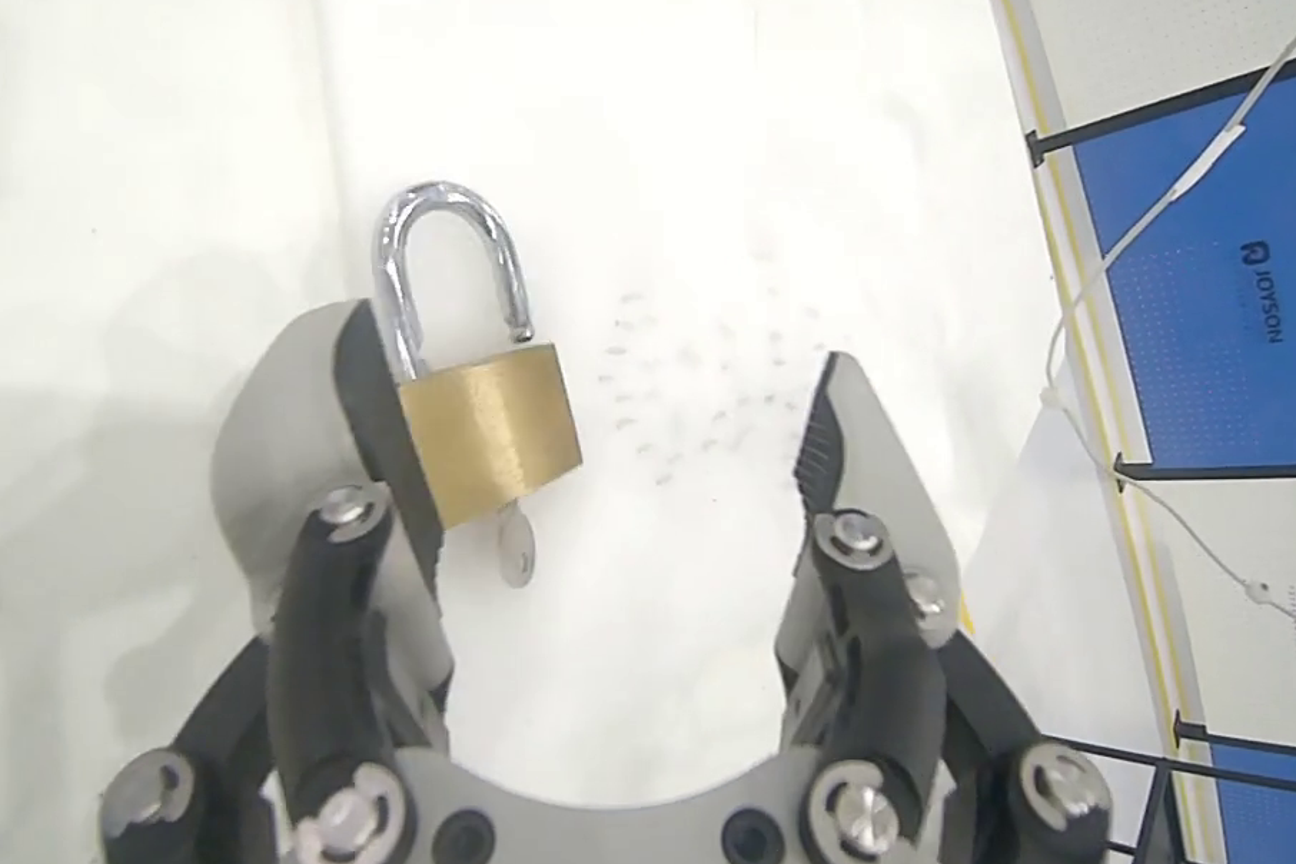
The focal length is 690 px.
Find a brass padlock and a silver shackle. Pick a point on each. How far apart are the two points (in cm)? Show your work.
Brass padlock: at (489, 425), depth ≈ 15.6 cm
Silver shackle: at (419, 199), depth ≈ 16.0 cm
Offset in the image plane ≈ 5.5 cm
Depth offset = 16.0 − 15.6 = 0.4 cm
Distance = √(offset in the image plane² + depth offset²) = √(5.5² + 0.4²) = 5.5 cm
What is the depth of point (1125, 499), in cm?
326.7
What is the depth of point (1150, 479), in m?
3.053
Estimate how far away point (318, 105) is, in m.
0.152
